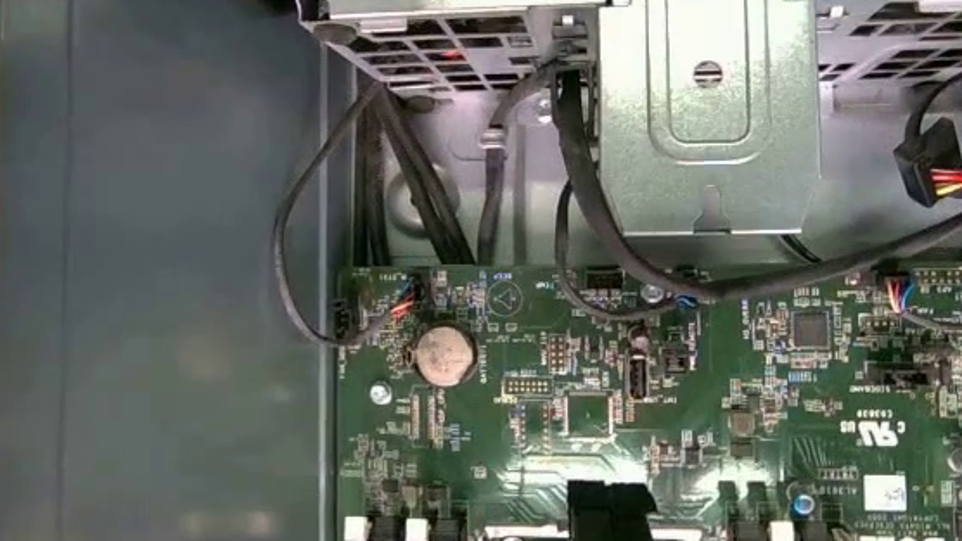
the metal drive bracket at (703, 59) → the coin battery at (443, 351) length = 133 mm.
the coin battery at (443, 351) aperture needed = 22 mm.
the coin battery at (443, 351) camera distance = 232 mm.
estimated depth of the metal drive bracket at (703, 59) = 152 mm.
